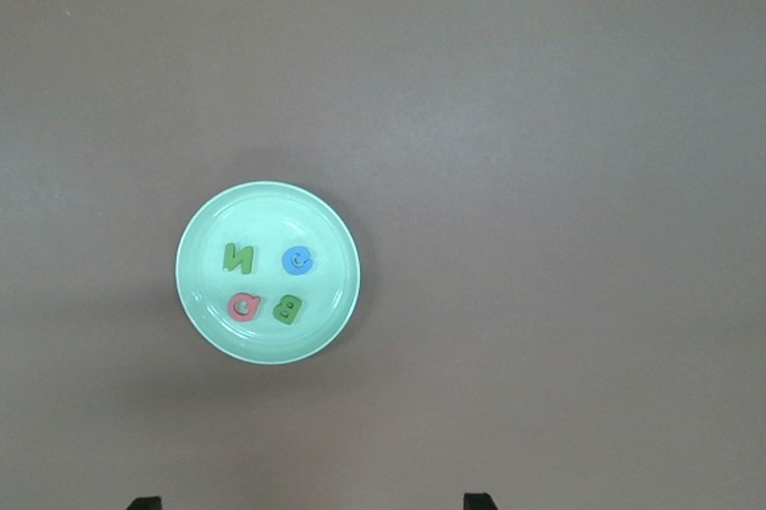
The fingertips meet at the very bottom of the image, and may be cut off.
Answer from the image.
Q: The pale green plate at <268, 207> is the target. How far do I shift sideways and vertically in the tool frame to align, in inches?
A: In the tool frame, pointing the fingers straight at the pale green plate at <268, 207> calls for a shift of 2.8 in left and 5.3 in up.
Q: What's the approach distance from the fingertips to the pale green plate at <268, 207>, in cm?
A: 40.8 cm in the pointing direction.
